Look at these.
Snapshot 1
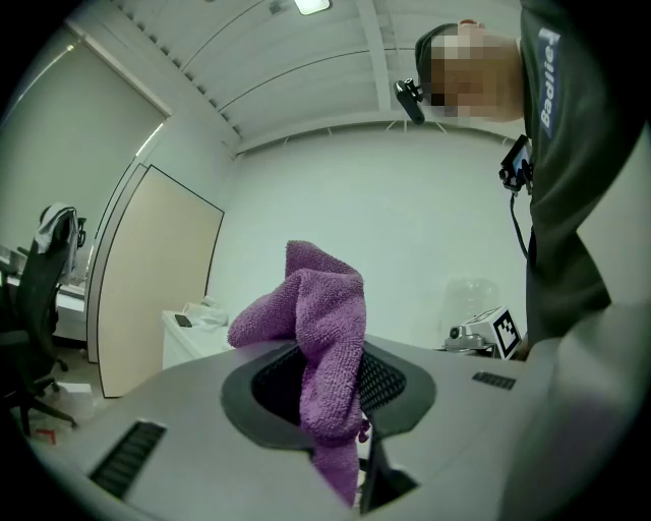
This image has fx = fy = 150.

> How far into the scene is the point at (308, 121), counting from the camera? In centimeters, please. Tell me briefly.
The depth is 125 cm.
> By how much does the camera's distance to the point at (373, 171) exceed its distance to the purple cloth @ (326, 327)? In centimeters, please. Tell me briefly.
Something like 100 cm.
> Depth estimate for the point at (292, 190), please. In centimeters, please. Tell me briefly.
Approximately 126 cm.
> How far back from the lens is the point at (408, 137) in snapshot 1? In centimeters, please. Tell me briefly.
The depth is 107 cm.
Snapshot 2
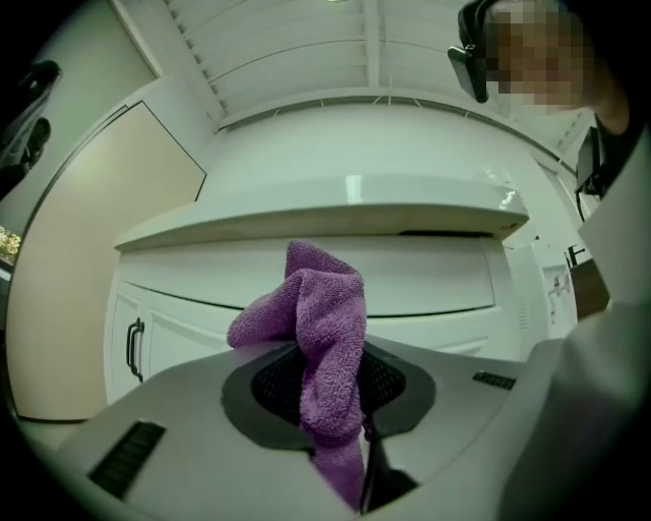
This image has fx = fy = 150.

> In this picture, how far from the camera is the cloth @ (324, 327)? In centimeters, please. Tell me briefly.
Close to 7 cm.
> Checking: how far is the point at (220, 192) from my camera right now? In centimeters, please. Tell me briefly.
About 100 cm from the camera.
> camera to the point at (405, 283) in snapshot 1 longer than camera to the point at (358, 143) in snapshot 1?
No
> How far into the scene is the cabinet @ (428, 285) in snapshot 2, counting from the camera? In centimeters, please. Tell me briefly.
About 15 cm from the camera.
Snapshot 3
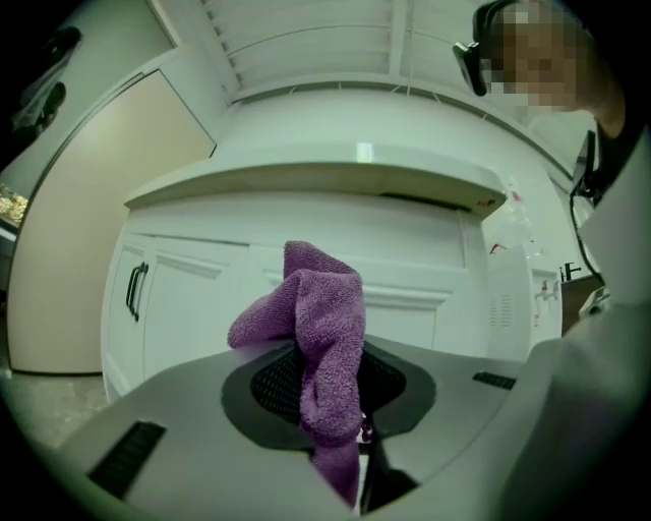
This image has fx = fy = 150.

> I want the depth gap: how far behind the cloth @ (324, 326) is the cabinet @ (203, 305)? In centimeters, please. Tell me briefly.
The cabinet @ (203, 305) is 11 cm farther back.
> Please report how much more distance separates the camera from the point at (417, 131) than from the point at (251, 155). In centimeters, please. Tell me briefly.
70 cm, approximately.
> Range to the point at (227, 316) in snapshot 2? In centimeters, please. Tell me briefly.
17 cm from the camera.
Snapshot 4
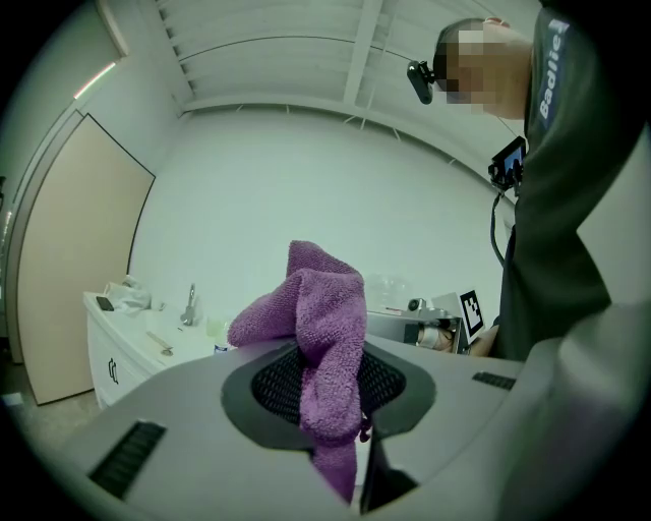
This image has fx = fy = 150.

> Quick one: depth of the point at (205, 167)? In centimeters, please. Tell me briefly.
Maybe 96 cm.
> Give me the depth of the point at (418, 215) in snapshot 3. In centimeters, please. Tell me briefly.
19 cm, roughly.
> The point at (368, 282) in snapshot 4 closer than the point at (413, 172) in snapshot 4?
Yes
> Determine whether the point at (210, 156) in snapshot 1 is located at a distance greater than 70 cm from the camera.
Yes
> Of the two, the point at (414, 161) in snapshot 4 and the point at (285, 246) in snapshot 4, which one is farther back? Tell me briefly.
That would be the point at (414, 161) in snapshot 4.
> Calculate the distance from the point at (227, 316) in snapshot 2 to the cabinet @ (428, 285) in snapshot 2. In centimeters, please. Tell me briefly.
Just about 24 cm.
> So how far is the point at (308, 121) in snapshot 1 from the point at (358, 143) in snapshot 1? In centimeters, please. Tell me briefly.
I'd say 59 cm.
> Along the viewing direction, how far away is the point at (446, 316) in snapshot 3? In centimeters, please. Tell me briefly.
About 15 cm from the camera.
